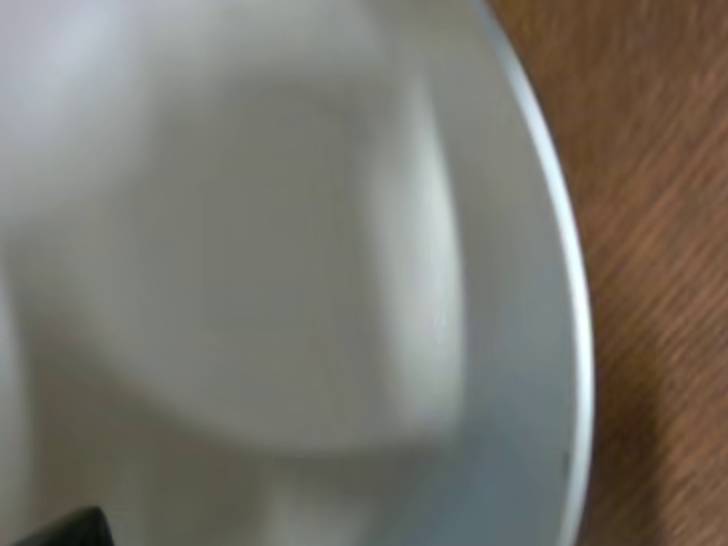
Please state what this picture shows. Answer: The picture shows a blurry close-up of a pale, smooth, curved object, resembling a dish or bowl, on a brown wood-grain surface.
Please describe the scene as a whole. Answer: A pale greyish, smooth object with a curved, bright rim fills most of the view, and soft highlights and shadows appear across it. To the right is a brown surface with a wood-grain pattern. The image is blurred, and a small dark shape is visible at the lower left edge.
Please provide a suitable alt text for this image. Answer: Blurry close-up of a pale, curved-rimmed object on a brown wood-grain surface.
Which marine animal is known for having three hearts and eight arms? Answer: The octopus.
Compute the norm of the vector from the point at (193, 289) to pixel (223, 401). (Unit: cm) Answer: 3.2
